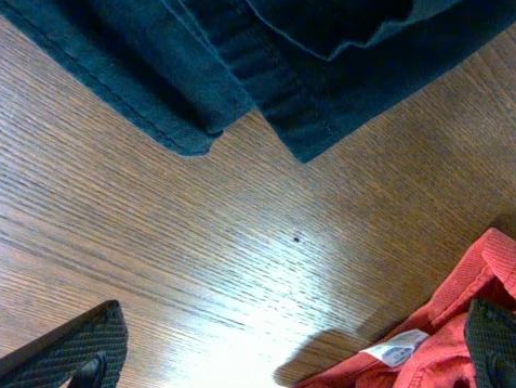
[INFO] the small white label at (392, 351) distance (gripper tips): 0.13 m
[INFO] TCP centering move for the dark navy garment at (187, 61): left: 0.03 m, then up: 0.06 m
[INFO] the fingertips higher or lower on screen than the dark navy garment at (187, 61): lower
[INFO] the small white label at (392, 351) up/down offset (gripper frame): down: 0.10 m
